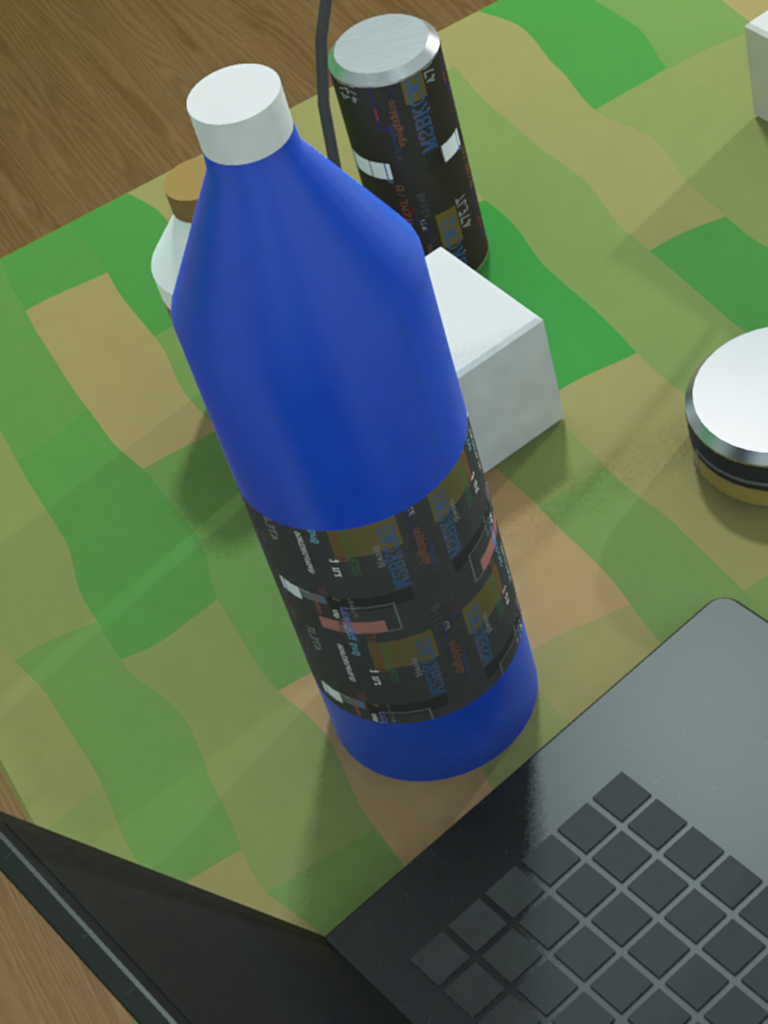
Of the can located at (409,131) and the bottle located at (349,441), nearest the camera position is the bottle.
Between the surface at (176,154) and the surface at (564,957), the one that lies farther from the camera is the surface at (176,154).
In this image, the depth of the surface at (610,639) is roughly 85.9 cm.
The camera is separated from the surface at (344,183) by 66.5 cm.
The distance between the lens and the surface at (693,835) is 77.2 cm.
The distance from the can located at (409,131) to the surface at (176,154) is 166.4 cm.
